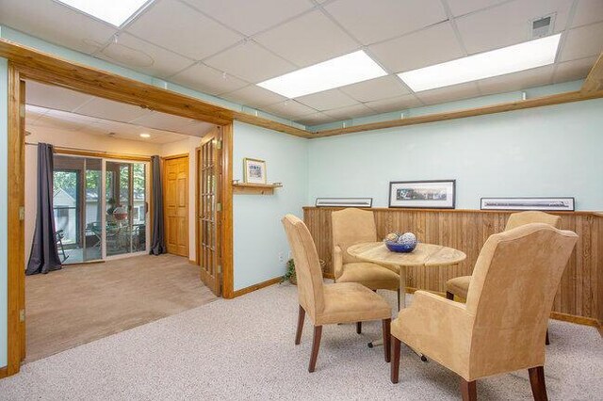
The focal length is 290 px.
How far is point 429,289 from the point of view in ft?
12.0

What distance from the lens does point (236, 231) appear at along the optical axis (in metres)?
3.74

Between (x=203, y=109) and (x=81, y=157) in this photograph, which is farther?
(x=81, y=157)

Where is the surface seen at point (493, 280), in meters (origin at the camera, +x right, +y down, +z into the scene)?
(0.91, 0.38, 1.40)

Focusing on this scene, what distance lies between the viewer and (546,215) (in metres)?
2.55

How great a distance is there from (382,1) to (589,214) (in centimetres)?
281

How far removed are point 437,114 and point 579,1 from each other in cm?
173

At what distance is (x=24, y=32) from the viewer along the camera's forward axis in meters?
2.15

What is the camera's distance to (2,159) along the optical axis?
6.72ft

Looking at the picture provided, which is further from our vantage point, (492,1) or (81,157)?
(81,157)

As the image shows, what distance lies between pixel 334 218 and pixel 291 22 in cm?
209

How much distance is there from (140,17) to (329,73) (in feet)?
5.53

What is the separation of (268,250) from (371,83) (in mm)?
2532

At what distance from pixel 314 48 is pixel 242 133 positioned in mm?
1680

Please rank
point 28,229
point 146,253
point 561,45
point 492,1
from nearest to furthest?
point 492,1 → point 561,45 → point 28,229 → point 146,253

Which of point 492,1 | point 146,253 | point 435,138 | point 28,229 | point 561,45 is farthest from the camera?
point 146,253

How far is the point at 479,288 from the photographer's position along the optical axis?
1.42m

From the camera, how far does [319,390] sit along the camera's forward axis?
74.8 inches

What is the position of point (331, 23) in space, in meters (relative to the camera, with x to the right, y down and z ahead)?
(0.21, -1.26, 2.10)

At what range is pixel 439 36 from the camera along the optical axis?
2.27 metres

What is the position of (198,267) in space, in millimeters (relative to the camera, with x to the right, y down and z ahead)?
(-1813, 1184, 5184)

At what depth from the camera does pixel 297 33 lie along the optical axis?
2.23 meters
